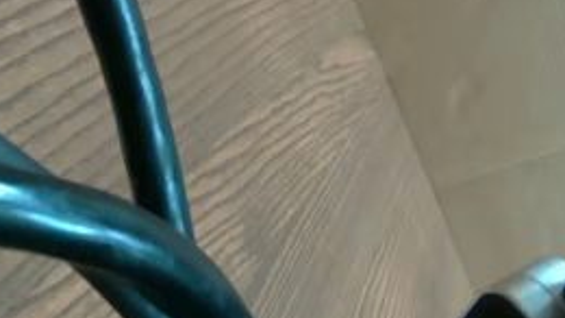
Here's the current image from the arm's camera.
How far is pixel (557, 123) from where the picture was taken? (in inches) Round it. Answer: 33 inches
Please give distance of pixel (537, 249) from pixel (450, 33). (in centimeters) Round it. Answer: 29 centimeters
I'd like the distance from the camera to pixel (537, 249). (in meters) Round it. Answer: 0.90 meters
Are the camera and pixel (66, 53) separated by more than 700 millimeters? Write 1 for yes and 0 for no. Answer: 0
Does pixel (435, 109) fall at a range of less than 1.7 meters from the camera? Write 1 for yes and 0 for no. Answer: 1
